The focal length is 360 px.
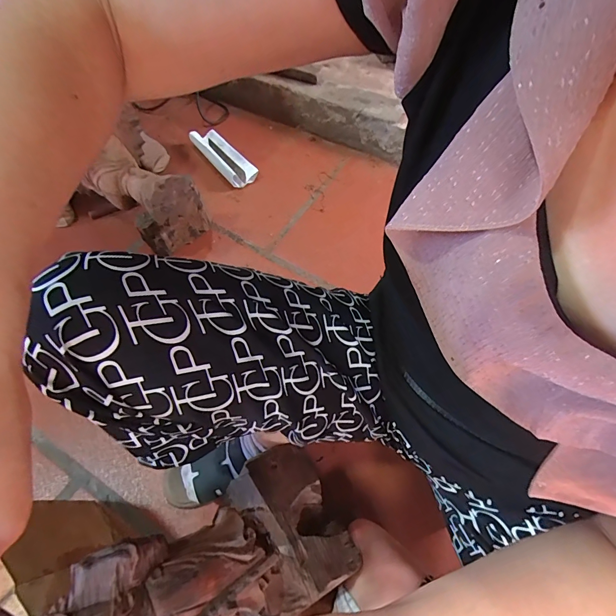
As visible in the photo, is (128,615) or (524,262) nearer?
(524,262)

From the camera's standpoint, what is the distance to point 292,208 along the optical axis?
890 mm

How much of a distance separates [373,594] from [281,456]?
181 millimetres

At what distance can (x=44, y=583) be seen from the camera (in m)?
0.346

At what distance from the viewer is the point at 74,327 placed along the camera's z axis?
0.223m

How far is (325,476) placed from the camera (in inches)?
22.85

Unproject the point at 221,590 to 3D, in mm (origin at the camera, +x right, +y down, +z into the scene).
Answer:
(-83, 272, 351)

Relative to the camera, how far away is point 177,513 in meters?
0.546

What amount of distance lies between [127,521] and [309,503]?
28.2cm

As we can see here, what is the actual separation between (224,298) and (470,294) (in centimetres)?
18.2

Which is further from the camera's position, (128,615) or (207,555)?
(207,555)

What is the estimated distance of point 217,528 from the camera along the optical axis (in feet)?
1.259

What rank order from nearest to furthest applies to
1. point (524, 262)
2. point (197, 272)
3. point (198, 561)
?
point (524, 262), point (197, 272), point (198, 561)

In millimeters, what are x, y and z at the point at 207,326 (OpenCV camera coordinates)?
(-74, 13, 268)

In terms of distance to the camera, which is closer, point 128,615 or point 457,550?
point 128,615

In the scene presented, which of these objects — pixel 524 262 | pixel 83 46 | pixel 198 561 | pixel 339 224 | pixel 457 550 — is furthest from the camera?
pixel 339 224

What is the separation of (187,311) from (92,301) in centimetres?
5.8

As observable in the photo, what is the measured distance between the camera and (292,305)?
1.100 ft

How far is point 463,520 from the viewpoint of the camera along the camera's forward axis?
0.387 m

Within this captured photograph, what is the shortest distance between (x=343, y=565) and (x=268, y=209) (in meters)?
0.709

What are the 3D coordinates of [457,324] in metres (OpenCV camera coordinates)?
(0.074, 0.008, 0.179)

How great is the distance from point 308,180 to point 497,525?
81.4 cm

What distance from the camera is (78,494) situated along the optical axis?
0.558m
